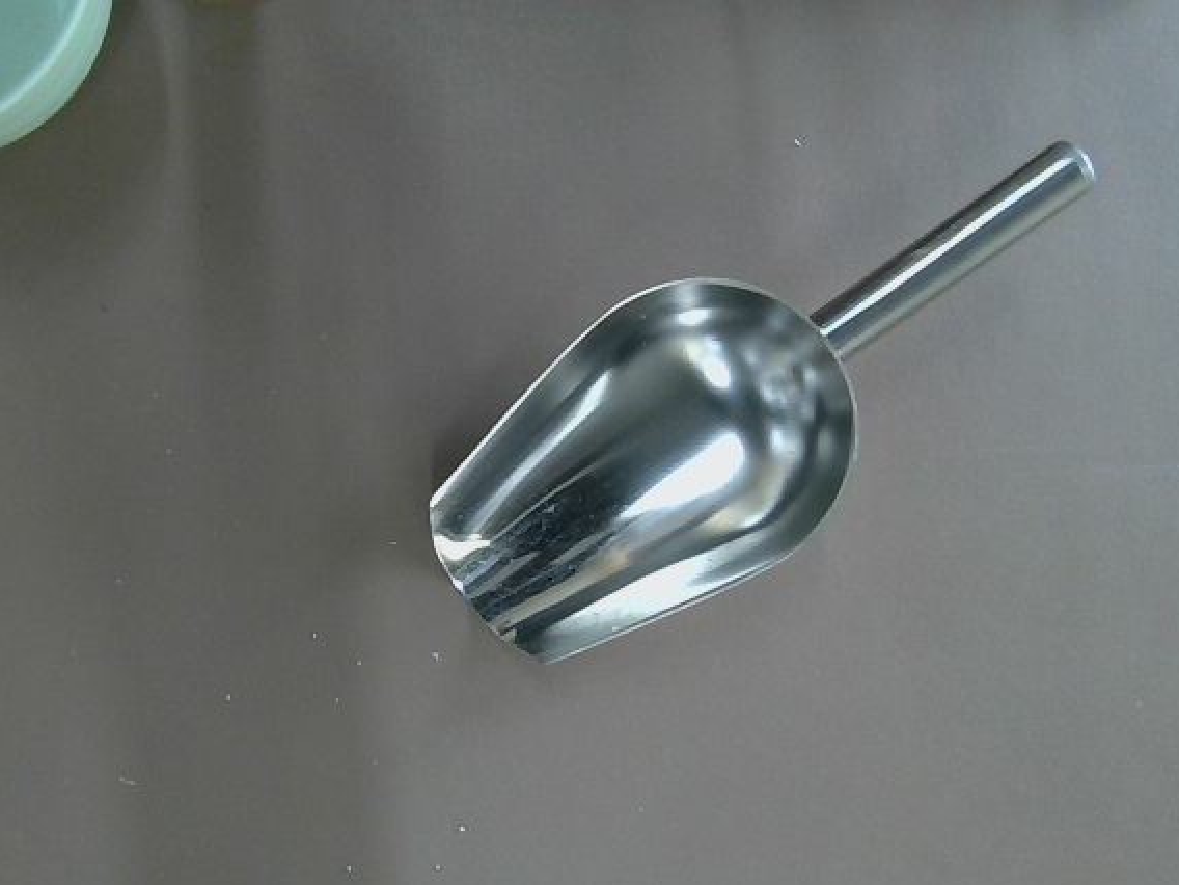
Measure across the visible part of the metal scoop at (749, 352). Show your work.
Actual size: about 7.8 cm
Edges: (678, 280), (852, 455)
Apparent size = sqrt((852 - 678)^2 + (455 - 280)^2) = 247 px
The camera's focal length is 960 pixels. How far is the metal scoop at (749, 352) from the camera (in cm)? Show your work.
Distance = focal length * actual size / apparent size = 960 * 7.8 / 247 = 30.3 cm
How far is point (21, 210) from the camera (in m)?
0.34
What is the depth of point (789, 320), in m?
0.30
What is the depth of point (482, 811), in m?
0.34
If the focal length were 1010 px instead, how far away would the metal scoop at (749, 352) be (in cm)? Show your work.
Distance = focal length * actual size / apparent size = 1010 * 7.8 / 247 = 31.9 cm
